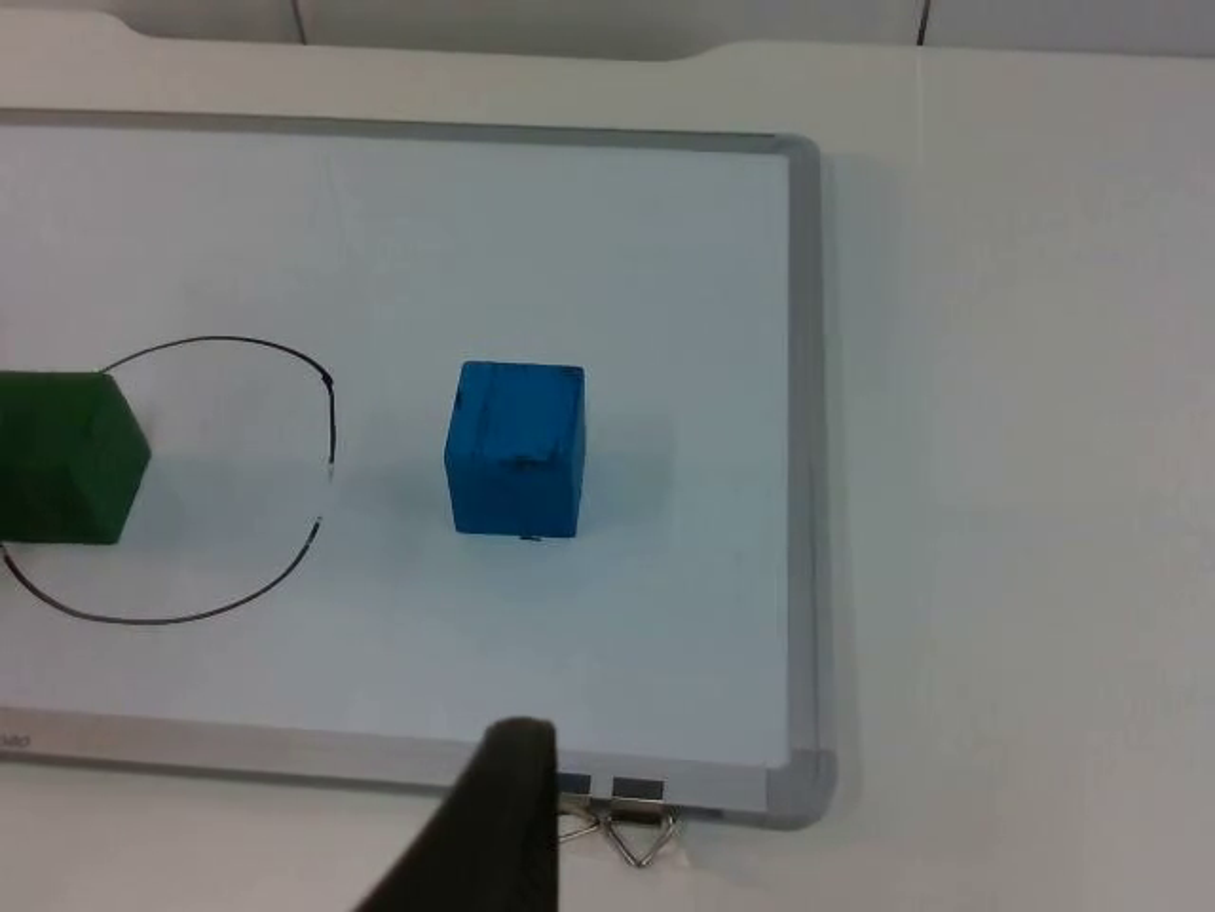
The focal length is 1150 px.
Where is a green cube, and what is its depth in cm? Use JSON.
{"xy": [67, 458], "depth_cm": 42.8}
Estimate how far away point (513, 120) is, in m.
0.656
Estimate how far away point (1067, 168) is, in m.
0.609
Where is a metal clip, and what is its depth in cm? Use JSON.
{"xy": [636, 823], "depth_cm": 39.0}
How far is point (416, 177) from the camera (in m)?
0.615
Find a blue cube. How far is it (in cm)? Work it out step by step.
Position in the image: (517, 451)
Endpoints: (510, 534), (519, 363)
Apparent size = √((519 − 510)² + (534 − 363)²) = 171 px
True size ≈ 6.7 cm
Distance = focal length × true size ÷ apparent size = 1150 × 6.7 ÷ 171 = 45.1 cm
